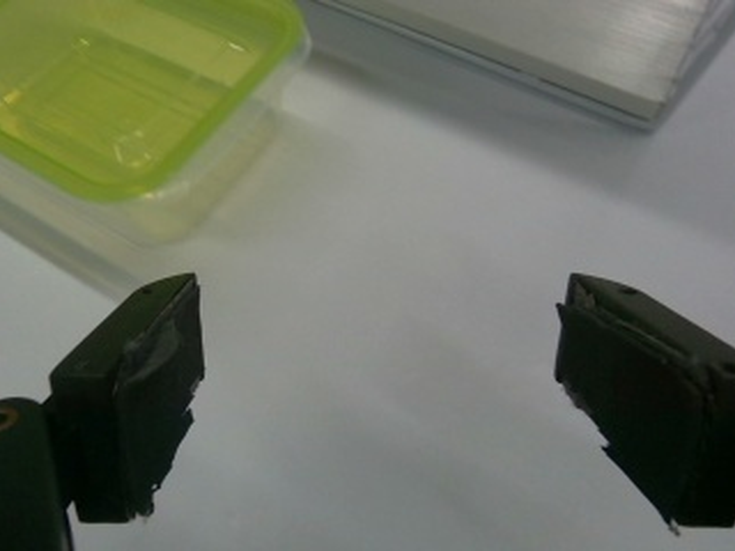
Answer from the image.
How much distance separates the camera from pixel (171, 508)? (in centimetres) Around 15.4 centimetres
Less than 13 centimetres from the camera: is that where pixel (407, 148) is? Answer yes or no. No
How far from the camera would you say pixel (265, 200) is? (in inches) Around 8.2 inches
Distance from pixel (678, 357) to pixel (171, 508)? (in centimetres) Around 14.8 centimetres
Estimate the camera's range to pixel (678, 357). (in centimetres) Around 7.2 centimetres
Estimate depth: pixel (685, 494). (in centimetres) Around 7.1 centimetres
